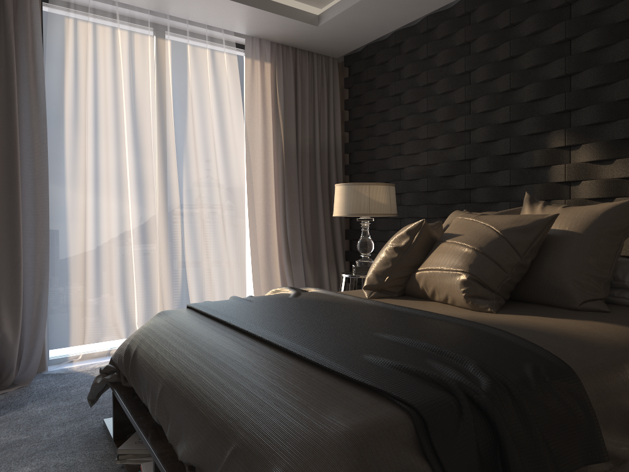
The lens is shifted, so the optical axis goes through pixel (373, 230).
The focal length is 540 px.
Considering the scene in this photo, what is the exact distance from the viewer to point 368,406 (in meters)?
1.22

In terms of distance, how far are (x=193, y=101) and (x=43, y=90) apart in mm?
1037

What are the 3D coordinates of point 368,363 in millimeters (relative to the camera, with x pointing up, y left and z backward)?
(-349, 15, -1421)

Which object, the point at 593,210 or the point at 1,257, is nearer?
the point at 593,210

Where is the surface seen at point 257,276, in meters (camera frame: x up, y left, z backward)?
(-0.38, 0.98, -4.54)

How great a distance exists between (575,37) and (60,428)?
333 centimetres

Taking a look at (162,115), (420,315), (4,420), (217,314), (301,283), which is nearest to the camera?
(420,315)

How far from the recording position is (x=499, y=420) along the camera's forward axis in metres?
1.24

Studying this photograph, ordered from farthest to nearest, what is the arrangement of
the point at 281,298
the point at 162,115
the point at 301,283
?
the point at 301,283
the point at 162,115
the point at 281,298

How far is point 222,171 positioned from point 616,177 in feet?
9.66

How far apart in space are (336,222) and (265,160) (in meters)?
0.88

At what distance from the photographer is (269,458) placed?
3.81ft

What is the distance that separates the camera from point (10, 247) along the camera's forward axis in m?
3.22

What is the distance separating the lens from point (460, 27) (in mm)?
3747

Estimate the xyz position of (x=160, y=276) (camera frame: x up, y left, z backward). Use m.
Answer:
(-0.34, 1.57, -3.97)

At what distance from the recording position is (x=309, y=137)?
4.85 m

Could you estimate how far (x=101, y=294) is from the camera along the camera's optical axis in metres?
3.72

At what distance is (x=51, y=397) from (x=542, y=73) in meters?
3.37

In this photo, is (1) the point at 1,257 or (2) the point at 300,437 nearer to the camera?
(2) the point at 300,437

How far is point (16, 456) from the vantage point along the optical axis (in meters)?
2.27

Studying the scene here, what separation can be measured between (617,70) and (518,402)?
6.94 ft

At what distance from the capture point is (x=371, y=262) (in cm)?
383

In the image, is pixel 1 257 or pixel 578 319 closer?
pixel 578 319
